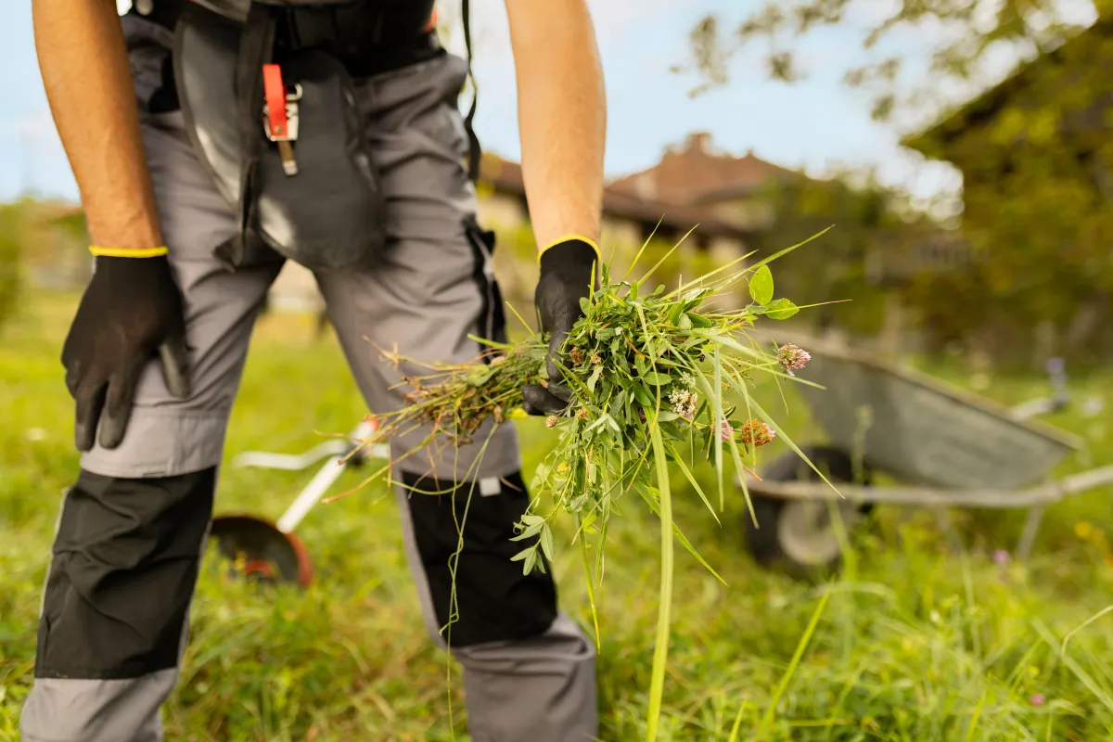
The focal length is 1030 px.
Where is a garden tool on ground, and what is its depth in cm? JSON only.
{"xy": [279, 537], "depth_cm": 175.0}
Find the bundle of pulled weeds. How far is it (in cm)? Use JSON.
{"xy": [620, 395], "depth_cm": 81.4}
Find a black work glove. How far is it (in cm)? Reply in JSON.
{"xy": [122, 344], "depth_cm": 104.0}
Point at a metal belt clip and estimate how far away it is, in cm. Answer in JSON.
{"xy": [280, 115], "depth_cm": 105.1}
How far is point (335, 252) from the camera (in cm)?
107.2
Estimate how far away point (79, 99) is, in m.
1.042
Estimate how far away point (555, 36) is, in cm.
102.9
